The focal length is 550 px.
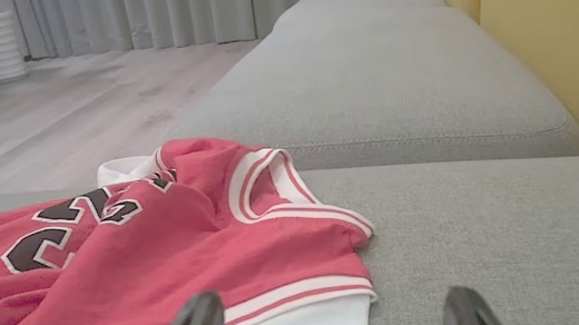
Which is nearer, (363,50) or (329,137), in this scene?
(329,137)

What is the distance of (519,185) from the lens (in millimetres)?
395

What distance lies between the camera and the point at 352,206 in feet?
1.265

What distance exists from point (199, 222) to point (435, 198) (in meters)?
0.164

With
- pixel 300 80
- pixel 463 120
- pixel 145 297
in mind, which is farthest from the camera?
pixel 300 80

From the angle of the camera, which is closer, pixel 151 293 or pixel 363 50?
pixel 151 293

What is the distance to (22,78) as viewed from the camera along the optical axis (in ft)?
11.378

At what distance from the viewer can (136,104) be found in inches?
99.72

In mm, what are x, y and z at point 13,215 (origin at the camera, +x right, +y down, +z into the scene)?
(-182, 36, 375)

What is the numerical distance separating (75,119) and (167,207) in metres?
2.211

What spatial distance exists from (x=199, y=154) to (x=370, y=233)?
0.474 feet

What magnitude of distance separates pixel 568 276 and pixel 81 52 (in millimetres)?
4119

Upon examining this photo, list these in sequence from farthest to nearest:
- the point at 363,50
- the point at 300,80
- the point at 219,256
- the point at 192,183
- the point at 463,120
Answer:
the point at 363,50
the point at 300,80
the point at 463,120
the point at 192,183
the point at 219,256

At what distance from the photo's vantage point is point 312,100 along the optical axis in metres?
0.763

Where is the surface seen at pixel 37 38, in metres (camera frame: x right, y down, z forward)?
(-1.685, -0.810, 3.993)

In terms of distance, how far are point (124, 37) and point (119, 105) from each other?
1.596 meters

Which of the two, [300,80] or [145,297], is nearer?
[145,297]

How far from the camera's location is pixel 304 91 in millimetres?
799

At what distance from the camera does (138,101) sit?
8.300 feet

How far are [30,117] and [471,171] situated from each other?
2.434 meters

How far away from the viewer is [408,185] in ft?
1.366

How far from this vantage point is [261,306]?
0.268m

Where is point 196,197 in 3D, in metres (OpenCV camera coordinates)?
(-0.058, 0.022, 0.348)
